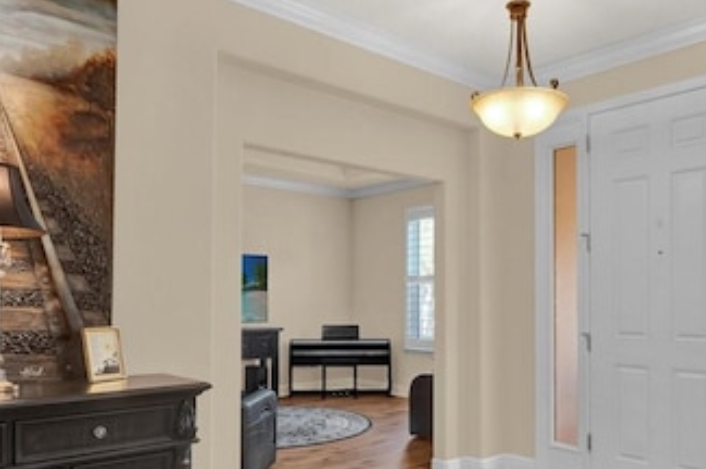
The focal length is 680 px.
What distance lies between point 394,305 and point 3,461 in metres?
7.33

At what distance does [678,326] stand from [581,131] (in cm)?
147

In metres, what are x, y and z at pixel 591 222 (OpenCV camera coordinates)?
(1.62, -0.07, 4.53)

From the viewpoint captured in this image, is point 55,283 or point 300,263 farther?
point 300,263

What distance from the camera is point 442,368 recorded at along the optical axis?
16.3 feet

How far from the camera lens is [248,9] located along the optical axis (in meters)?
3.71

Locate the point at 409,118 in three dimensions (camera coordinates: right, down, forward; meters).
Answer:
(0.40, -0.79, 4.75)

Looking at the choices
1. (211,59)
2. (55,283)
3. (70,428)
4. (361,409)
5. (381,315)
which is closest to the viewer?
(70,428)

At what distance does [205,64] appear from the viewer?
3.52 meters

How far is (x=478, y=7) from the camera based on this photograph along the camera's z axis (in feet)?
12.7

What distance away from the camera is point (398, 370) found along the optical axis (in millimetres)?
9244

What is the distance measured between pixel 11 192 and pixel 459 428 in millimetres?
3481

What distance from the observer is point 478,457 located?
4835 mm

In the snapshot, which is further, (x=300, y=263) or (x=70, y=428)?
(x=300, y=263)

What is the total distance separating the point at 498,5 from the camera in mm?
3839

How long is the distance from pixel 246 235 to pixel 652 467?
617cm

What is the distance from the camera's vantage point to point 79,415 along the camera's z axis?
2.50m

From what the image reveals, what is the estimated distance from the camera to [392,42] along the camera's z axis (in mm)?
4347

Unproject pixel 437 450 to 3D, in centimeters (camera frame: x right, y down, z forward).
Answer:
(63, 159, 485)

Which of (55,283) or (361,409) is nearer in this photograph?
(55,283)

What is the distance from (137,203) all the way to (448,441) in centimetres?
285

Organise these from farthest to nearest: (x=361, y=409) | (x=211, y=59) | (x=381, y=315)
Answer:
(x=381, y=315)
(x=361, y=409)
(x=211, y=59)

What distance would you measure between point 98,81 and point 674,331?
3.49 metres
